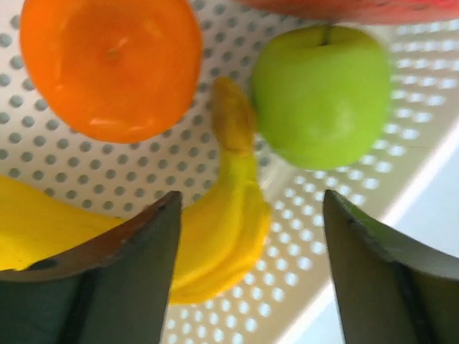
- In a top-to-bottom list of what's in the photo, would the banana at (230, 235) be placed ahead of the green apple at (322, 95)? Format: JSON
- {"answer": "no"}
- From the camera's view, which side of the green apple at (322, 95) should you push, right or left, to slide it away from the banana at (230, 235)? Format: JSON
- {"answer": "left"}
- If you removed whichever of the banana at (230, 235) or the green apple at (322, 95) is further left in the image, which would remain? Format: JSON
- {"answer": "the green apple"}
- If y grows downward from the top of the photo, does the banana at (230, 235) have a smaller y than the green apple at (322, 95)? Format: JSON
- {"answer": "no"}
